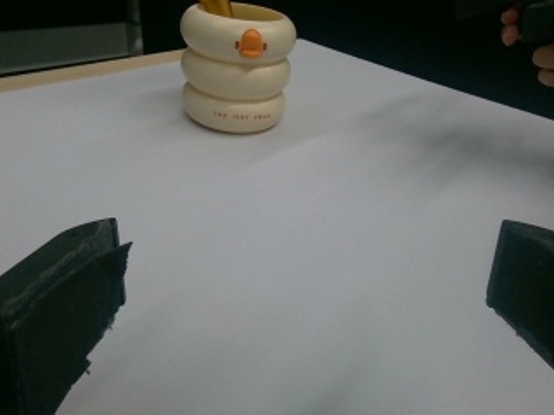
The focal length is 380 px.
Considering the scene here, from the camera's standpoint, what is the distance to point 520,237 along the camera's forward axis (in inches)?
3.09

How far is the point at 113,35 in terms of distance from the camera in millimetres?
1757

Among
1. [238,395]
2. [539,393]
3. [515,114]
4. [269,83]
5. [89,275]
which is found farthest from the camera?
[515,114]

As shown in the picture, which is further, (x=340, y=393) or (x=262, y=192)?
(x=262, y=192)

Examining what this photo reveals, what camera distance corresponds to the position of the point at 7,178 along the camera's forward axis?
25.9 cm

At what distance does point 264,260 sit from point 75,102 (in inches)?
10.57

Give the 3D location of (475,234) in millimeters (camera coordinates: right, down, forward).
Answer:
(151, 20, 286)

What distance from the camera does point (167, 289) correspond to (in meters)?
0.205

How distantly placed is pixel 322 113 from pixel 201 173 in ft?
0.614

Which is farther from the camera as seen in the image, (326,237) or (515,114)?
(515,114)

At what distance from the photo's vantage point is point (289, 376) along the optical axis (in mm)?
176

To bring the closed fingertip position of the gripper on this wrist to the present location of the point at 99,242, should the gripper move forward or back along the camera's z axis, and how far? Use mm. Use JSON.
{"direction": "back", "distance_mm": 39}

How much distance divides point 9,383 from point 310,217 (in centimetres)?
23.1

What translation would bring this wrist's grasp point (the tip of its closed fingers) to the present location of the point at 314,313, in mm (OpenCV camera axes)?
(12, 51, 94)

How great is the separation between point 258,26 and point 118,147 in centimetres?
15.2

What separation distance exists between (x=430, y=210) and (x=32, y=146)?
32.3 cm

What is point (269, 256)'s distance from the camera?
236 mm

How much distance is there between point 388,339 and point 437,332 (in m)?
0.030

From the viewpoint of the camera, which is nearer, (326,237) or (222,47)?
(326,237)

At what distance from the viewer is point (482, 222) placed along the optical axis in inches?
11.87

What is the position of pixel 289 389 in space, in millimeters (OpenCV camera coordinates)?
(6, 84, 172)

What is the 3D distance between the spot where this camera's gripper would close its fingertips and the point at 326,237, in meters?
0.148

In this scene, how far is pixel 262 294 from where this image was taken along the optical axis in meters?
0.212

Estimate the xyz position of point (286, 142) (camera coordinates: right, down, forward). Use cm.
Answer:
(0.9, -6.2, 35.9)

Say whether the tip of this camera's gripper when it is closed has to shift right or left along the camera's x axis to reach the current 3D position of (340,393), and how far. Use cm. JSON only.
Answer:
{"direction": "right", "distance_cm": 2.1}

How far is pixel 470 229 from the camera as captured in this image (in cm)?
29.1

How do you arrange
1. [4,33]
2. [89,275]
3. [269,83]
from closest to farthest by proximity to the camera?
[89,275], [269,83], [4,33]
